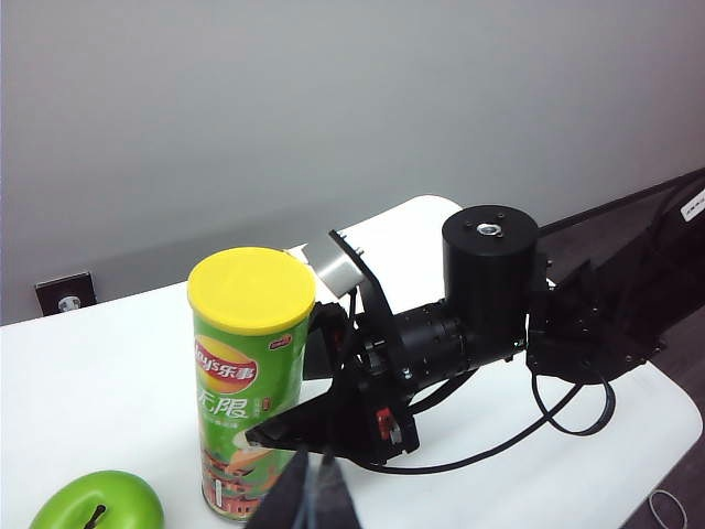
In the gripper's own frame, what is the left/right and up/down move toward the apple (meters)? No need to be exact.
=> left by 0.15, then down by 0.20
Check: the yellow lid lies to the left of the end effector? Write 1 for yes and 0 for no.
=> 1
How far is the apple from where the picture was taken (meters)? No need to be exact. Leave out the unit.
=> 0.32
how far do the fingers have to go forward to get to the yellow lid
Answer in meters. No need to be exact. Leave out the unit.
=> 0.17
